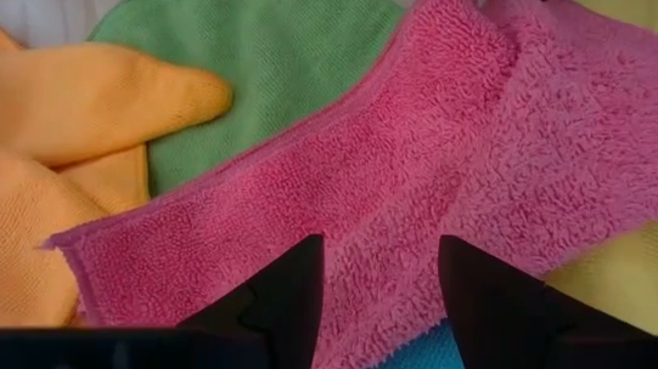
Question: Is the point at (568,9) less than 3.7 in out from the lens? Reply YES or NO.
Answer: NO

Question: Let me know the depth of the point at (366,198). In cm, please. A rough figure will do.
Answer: 18 cm

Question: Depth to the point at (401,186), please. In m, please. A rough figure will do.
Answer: 0.17 m

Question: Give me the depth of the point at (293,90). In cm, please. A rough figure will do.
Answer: 22 cm

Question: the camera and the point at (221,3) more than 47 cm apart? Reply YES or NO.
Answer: NO

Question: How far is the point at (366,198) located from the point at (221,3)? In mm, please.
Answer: 165 mm

